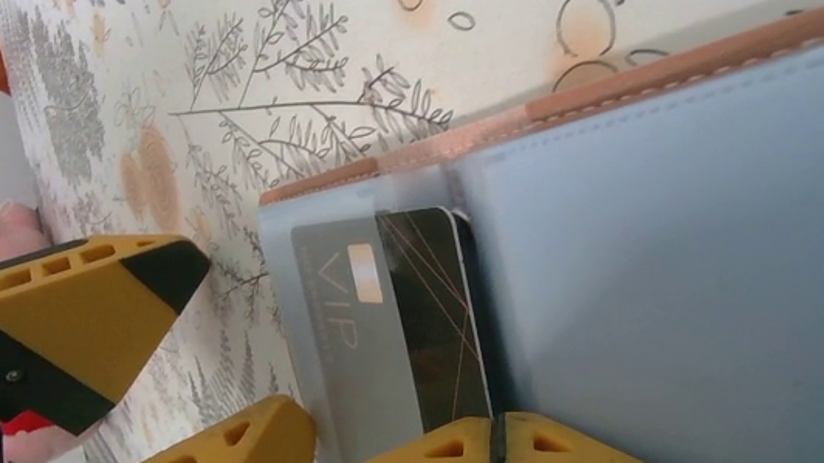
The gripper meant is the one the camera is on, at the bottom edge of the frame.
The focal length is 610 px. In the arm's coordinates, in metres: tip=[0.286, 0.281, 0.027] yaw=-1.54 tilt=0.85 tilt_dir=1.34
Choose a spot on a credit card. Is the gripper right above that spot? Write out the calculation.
Credit card: at (395, 321)
Spot straight below the gripper: (558, 415)
Error right in the image ≈ -0.027 m
Error up in the image ≈ 0.013 m
Image right, in the arm's axes = (cos(yaw), sin(yaw)) = (cos(-1.54), sin(-1.54)) = (0.031, -1.000)
Image up, in the arm's axes = (-sin(yaw), cos(yaw)) = (1.000, 0.031)
Move = error right · image right + error up · image up = -0.027 · (0.031, -1.000) + 0.013 · (1.000, 0.031) = (0.012, 0.027) m
Goal = tip + move = (0.286, 0.281) + (0.012, 0.027) = (0.298, 0.308) m
Length of the move = √(0.012² + 0.027²) = 0.030 m
Lined up (within 0.02 m)? 0.030 ≥ 0.02, so no
